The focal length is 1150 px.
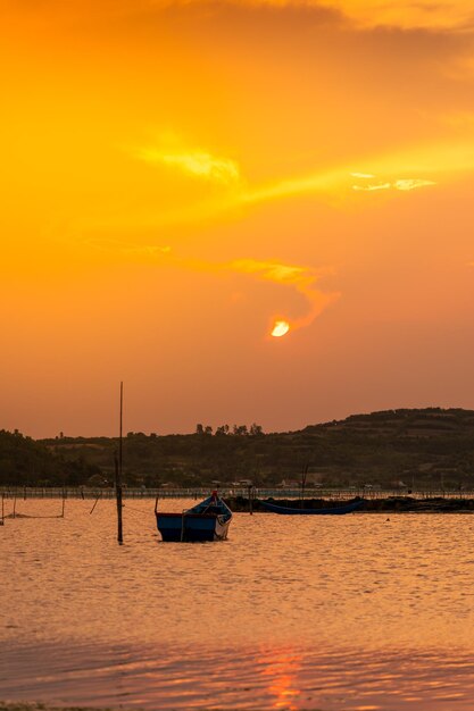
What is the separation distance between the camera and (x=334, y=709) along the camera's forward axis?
79.3 feet

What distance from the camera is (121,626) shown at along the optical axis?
39.6 metres

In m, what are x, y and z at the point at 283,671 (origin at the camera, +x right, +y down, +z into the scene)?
(1.20, 8.12, 29.42)

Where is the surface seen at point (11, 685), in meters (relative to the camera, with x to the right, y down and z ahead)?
(-5.20, 7.64, 26.53)

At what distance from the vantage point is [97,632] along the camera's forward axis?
1484 inches

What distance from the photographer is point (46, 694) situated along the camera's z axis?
2531 centimetres

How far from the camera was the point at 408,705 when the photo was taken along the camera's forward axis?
24766 mm

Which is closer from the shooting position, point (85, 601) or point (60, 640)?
point (60, 640)

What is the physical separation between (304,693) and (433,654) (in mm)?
8011

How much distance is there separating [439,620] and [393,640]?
6.10 m

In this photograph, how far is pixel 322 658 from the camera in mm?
32188

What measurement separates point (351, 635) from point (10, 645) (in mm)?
11053

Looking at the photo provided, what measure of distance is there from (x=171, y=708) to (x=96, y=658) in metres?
7.93

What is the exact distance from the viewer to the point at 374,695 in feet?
85.5

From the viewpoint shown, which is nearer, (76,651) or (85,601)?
(76,651)

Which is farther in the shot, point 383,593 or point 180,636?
point 383,593

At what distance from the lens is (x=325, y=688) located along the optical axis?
26781 mm

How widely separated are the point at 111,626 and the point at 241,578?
2490 centimetres

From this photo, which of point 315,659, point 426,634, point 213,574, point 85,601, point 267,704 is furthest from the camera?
point 213,574

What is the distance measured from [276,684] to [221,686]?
1364 millimetres

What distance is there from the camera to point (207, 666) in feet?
99.7

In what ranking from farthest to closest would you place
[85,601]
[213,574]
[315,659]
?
1. [213,574]
2. [85,601]
3. [315,659]

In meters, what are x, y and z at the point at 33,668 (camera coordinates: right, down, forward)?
(-5.22, 8.03, 29.42)
